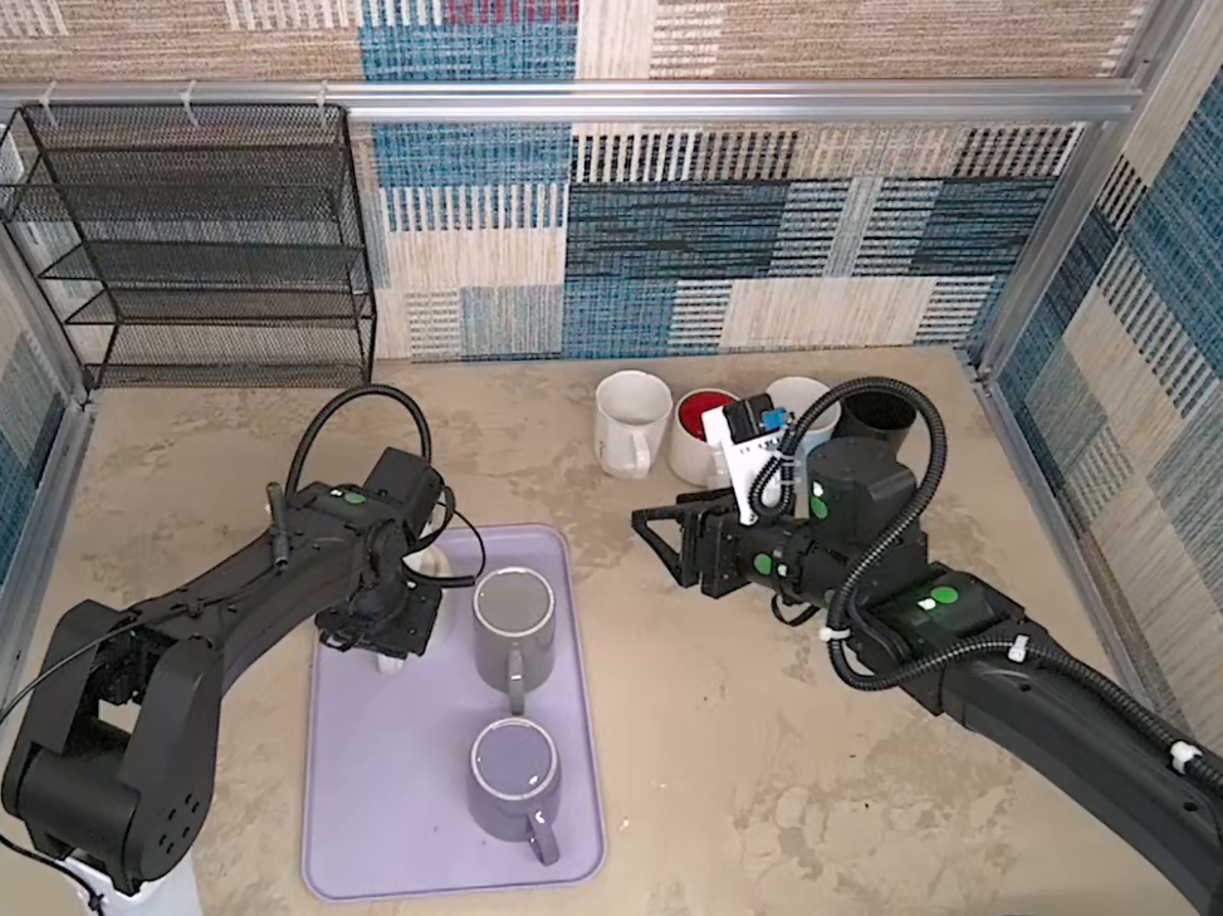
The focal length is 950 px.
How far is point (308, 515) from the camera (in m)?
0.667
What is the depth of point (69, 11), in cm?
89.8
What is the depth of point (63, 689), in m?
0.499
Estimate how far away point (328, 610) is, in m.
0.849
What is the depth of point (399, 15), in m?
0.914
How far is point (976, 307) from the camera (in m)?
1.226
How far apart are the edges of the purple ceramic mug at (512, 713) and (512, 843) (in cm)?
10.7
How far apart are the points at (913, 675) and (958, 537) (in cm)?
55.7
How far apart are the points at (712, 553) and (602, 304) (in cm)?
57.1
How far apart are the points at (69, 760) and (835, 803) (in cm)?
67.6
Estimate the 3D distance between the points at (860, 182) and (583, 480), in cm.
46.2
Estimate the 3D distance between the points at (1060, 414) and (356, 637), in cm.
87.5
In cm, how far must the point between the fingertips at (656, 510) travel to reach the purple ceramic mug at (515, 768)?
24.9
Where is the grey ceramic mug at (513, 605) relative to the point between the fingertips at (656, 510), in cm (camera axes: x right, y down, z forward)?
-12.0, 9.1, 7.7
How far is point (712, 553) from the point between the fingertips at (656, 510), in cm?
10.5
